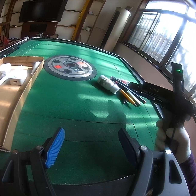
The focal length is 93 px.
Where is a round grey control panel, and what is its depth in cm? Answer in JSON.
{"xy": [70, 68], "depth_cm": 34.4}
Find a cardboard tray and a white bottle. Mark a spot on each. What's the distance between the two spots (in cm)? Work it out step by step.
Cardboard tray: pixel (17, 104), depth ≈ 13.7 cm
White bottle: pixel (108, 84), depth ≈ 30.3 cm
Difference across the image ≈ 20.8 cm
Depth difference = 30.3 - 13.7 = 16.6 cm
Total distance = sqrt(difference across the image^2 + depth difference^2) = sqrt(20.8^2 + 16.6^2) = 26.6 cm
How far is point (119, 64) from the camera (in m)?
0.605
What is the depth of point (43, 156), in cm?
6.4
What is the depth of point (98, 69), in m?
0.422
